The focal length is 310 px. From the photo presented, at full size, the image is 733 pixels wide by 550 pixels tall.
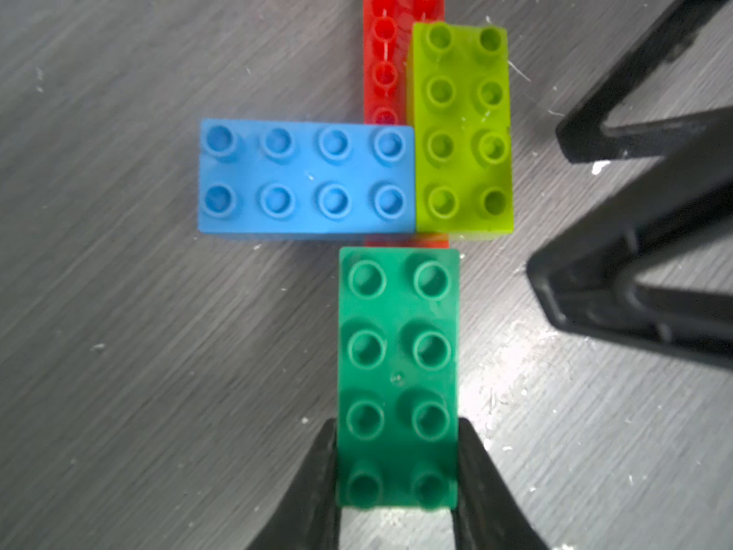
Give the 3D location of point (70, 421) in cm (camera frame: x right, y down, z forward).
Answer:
(-11.0, 5.1, 12.6)

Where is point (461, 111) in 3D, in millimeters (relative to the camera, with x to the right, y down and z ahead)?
(28, -45, 87)

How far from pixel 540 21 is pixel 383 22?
3.31 inches

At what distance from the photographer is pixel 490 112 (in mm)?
84

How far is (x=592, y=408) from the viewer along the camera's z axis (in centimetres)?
13.0

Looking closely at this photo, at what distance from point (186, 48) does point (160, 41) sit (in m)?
0.011

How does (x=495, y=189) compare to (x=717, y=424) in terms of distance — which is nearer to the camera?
(x=495, y=189)

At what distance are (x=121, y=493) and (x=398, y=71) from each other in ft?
0.587

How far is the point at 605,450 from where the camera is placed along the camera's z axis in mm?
130

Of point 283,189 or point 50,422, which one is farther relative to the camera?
point 50,422

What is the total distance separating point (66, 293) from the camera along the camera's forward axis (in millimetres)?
127

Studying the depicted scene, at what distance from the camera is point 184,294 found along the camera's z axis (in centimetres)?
12.8

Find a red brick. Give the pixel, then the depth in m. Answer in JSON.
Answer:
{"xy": [383, 63], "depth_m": 0.108}

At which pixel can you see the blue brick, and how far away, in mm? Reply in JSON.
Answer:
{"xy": [306, 176], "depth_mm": 89}

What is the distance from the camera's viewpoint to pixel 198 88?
0.430 ft

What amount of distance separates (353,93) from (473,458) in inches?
5.24

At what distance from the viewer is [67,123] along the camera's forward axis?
0.425 ft

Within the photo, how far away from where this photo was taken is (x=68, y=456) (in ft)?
0.411
